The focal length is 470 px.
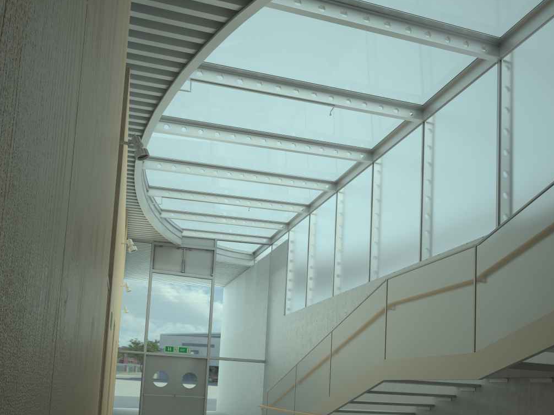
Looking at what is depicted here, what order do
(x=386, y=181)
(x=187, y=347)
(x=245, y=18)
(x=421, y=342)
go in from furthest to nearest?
(x=187, y=347) → (x=386, y=181) → (x=245, y=18) → (x=421, y=342)

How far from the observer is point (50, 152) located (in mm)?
786

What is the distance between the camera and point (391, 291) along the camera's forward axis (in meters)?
5.60

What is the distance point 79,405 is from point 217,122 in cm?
802

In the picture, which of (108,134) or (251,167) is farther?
(251,167)

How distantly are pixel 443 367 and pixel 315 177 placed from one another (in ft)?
25.1

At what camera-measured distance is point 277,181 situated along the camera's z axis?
450 inches

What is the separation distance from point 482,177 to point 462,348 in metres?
3.43

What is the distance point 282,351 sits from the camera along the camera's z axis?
13.4 metres

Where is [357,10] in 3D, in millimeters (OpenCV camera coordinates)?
(982, -2300, 6676)

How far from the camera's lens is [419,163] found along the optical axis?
864 centimetres

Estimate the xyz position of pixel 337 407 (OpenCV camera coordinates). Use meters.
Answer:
(0.88, 2.78, 6.21)

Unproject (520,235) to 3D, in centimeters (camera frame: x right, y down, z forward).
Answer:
(200, 22, 395)

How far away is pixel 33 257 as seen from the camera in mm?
672

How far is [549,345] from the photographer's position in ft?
10.9

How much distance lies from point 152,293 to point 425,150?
9.50 meters

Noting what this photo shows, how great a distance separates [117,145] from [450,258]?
3.24 meters

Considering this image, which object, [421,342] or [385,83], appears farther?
[385,83]

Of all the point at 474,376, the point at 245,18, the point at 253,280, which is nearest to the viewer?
the point at 474,376

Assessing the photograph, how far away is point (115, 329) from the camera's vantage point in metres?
7.55

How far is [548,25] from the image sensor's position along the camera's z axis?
21.6 feet

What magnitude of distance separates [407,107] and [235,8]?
12.9 ft
